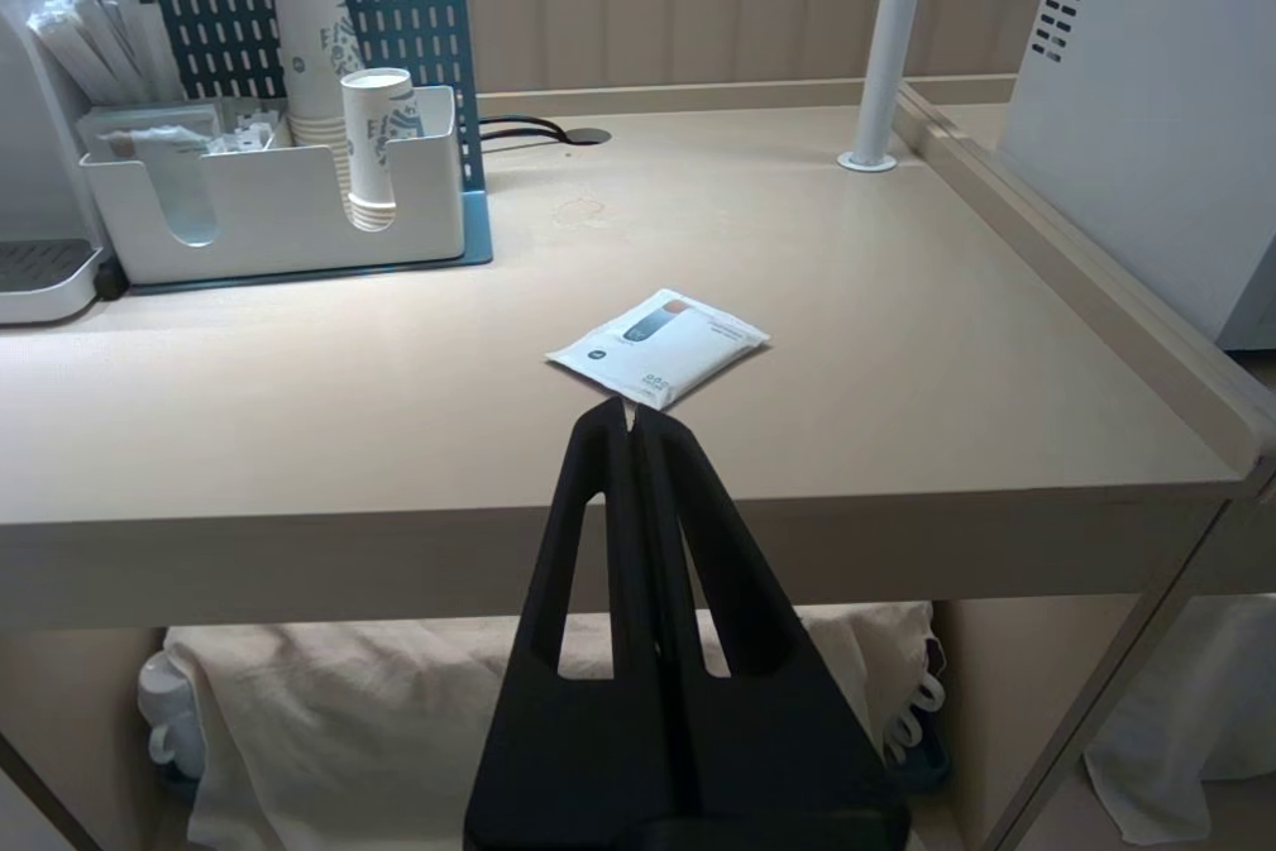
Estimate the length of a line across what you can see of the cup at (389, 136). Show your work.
Physical size ≈ 5.6 cm
Edge pixels: (348, 140), (421, 133)
Size in the image = √((421 − 348)² + (140 − 133)²) = 73 px
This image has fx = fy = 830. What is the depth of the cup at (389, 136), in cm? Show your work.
Depth = focal length × physical size ÷ size in the image = 830 × 5.6 ÷ 73 = 63.7 cm
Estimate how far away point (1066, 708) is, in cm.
62.3
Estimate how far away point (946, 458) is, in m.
0.472
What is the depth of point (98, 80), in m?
0.621
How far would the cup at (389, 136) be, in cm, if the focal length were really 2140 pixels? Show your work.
Depth = focal length × physical size ÷ size in the image = 2140 × 5.6 ÷ 73 = 164.2 cm
